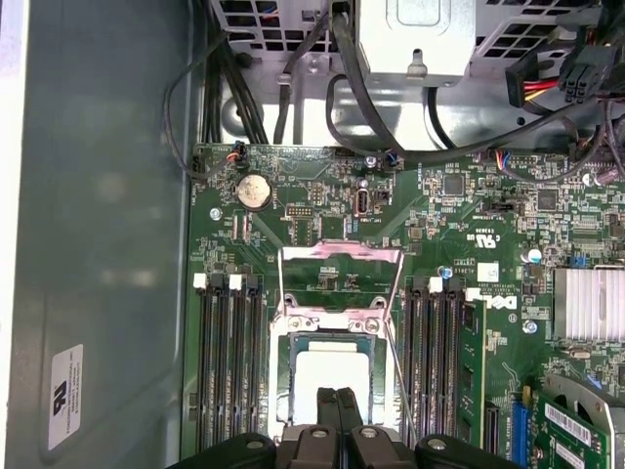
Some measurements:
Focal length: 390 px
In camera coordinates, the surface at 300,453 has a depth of 9 cm.
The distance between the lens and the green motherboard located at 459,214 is 24 cm.
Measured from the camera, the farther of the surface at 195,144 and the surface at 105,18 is the surface at 195,144.
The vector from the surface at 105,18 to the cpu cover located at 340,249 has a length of 16 cm.
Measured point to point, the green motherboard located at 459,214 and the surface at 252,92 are 16 cm apart.
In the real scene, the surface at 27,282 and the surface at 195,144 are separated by 16 cm, point to point.
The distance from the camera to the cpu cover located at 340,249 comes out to 24 cm.
